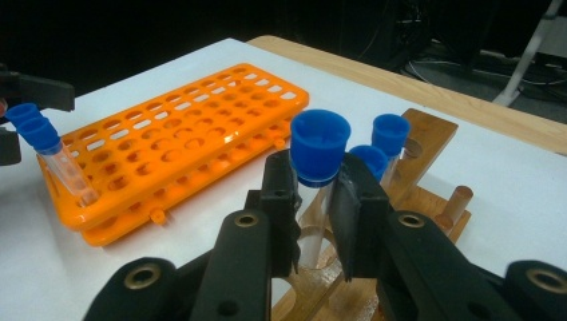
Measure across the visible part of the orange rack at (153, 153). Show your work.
True size ~ 23.7 cm
Opposite edges: (53, 203), (308, 98)
Size in pixels = sqrt((308 - 53)**2 + (203 - 98)**2) = 276 px
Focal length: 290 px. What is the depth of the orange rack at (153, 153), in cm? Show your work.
Distance = focal length * true size / size in pixels = 290 * 23.7 / 276 = 24.9 cm
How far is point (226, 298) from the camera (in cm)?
4.8
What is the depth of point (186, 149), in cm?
25.1
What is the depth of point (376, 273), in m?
0.08
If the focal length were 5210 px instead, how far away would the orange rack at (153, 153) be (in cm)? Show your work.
Distance = focal length * true size / size in pixels = 5210 * 23.7 / 276 = 447.4 cm
